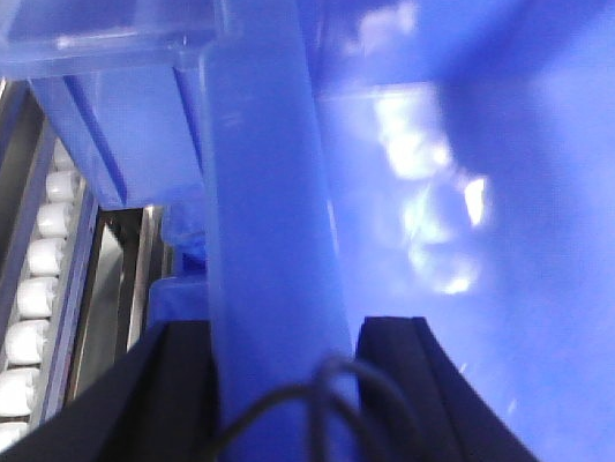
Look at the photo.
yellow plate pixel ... no yellow plate visible
range to the blue bin seen at (x=270, y=168) ... 13 centimetres
